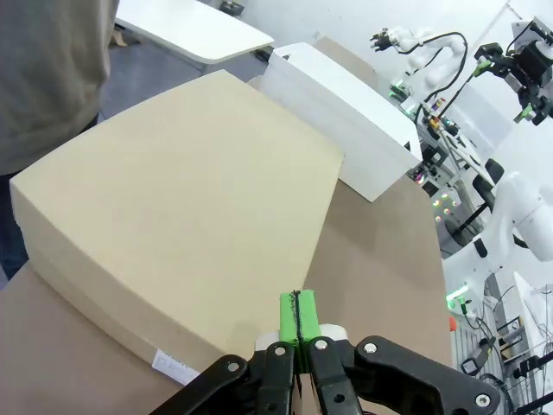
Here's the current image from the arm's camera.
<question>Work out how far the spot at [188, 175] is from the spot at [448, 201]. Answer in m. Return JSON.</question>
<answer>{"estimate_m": 2.834}</answer>
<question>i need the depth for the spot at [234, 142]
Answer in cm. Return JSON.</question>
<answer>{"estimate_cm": 29.8}</answer>
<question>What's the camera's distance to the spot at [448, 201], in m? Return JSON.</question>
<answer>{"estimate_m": 2.576}</answer>
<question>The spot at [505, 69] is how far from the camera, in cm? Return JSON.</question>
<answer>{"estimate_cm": 35.5}</answer>
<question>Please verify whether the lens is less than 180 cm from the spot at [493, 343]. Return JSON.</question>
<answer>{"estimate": true}</answer>
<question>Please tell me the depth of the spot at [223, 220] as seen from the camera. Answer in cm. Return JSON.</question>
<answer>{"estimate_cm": 23.0}</answer>
